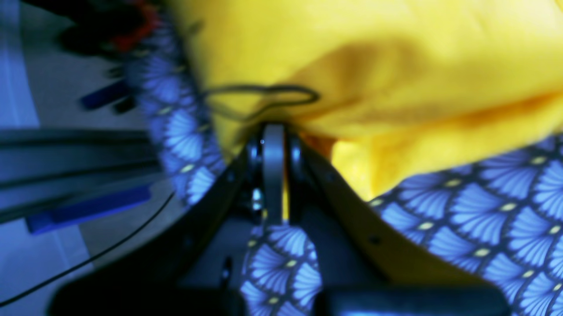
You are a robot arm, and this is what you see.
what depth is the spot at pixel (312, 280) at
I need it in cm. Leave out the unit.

14.3

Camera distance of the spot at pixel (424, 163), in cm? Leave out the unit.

12.5

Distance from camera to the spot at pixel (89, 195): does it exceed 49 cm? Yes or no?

No.

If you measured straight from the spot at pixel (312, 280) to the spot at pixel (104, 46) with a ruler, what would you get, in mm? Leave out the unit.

198

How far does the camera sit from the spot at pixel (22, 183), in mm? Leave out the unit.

177

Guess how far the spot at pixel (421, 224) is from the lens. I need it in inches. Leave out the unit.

5.2

